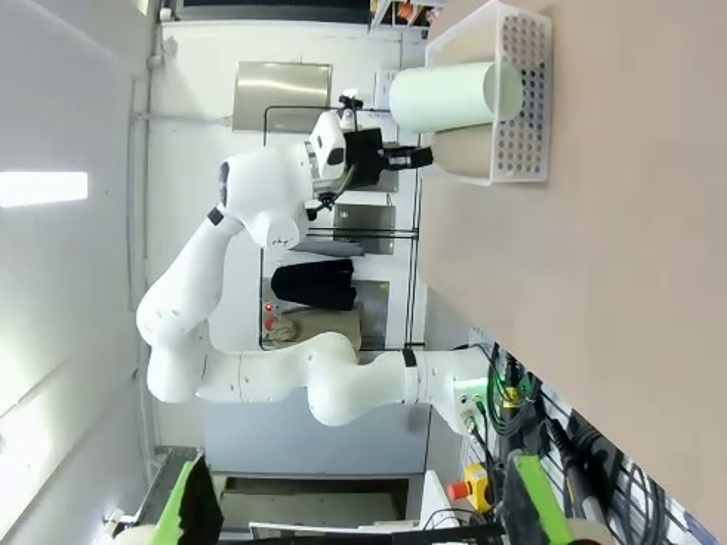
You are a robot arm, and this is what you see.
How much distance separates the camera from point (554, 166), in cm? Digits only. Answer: 56.5
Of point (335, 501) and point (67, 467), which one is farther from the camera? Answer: point (335, 501)
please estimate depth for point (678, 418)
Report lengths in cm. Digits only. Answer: 33.8
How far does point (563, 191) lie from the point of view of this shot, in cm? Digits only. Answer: 54.5
